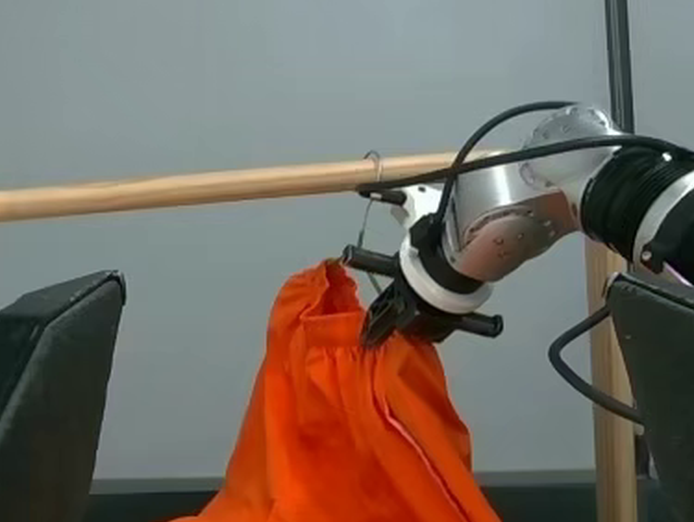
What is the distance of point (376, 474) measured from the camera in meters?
0.521

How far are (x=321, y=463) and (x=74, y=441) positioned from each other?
49.0cm

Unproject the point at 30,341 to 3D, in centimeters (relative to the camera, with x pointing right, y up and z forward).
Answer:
(-3.3, -0.8, 7.4)

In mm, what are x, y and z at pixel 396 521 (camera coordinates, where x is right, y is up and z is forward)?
(35, -184, 522)

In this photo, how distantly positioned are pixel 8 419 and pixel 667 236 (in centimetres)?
33.8

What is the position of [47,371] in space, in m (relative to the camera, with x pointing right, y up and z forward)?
(-0.031, -0.011, 0.073)

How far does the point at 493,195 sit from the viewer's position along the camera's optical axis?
436 mm

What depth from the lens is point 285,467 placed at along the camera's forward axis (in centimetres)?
55.9

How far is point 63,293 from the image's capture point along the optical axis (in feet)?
0.286

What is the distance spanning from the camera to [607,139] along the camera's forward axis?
39.5 centimetres

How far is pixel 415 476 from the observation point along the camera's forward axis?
1.627ft

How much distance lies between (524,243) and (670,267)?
0.334 ft

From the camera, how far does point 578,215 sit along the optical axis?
411mm

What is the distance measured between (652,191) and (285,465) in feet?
1.097

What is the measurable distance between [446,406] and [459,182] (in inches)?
6.17

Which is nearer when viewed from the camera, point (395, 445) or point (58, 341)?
point (58, 341)

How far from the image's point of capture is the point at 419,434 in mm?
494

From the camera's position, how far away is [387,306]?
50.5 centimetres

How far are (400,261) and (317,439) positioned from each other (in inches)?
6.23
